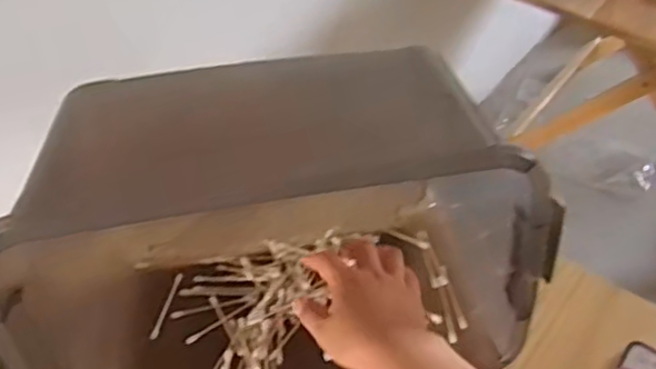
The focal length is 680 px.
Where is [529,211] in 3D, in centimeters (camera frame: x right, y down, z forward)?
(14.7, 2.0, 46.5)

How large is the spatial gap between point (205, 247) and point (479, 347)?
0.295 meters

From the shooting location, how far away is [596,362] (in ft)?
1.883

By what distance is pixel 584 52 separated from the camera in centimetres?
175.4

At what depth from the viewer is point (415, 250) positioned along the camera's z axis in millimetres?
682

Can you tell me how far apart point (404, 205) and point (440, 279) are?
0.322ft

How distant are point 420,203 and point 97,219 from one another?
0.337 meters

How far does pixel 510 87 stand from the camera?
182.1cm

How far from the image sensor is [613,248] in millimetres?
1567

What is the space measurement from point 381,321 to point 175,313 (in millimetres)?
250

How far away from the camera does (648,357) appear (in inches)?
22.60

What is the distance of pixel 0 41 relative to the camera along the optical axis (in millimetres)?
790

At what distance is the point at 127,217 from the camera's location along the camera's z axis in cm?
47.8

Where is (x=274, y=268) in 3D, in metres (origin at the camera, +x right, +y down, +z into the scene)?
(-0.044, 0.080, 0.666)

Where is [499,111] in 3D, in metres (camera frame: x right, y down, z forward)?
(0.462, -0.193, 1.727)

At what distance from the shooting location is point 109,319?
63.8 cm
